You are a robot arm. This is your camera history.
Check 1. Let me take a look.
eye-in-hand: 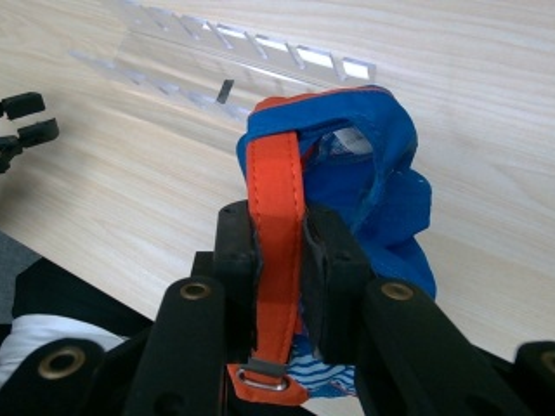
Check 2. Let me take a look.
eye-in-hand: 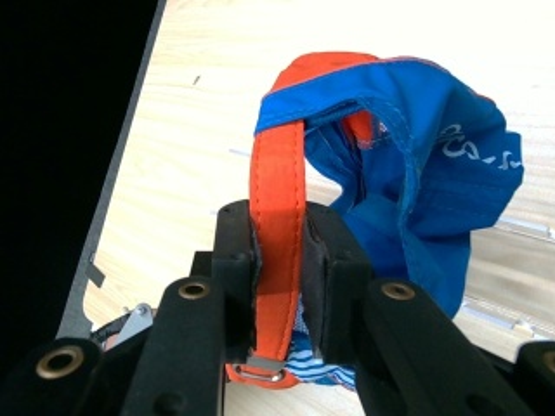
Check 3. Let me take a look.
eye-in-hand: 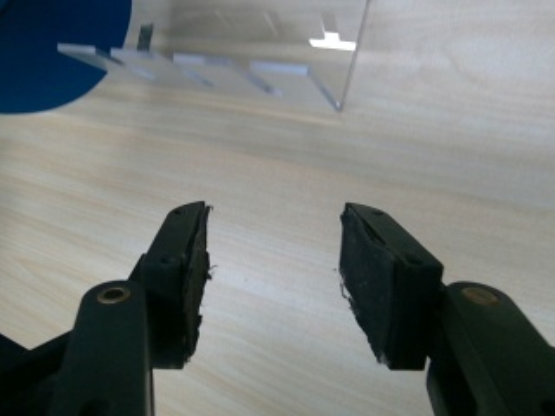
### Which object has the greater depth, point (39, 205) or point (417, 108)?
point (39, 205)

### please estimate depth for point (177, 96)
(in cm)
roughly 24.2 centimeters

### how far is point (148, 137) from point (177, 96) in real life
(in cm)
roughly 3.5 centimeters

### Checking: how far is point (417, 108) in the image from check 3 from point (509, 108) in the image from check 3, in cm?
roughly 3.9 centimeters

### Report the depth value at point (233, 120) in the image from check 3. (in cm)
roughly 23.0 centimeters

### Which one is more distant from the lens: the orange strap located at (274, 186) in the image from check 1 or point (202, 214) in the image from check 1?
point (202, 214) in the image from check 1

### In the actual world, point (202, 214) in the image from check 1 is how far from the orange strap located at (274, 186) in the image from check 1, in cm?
roughly 28.7 centimeters

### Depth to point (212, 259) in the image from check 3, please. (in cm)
roughly 23.5 centimeters

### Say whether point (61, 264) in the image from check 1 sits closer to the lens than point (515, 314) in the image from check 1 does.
nope

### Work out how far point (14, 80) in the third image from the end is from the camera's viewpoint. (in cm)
roughly 45.7 centimeters

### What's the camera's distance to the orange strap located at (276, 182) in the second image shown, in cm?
roughly 10.1 centimeters

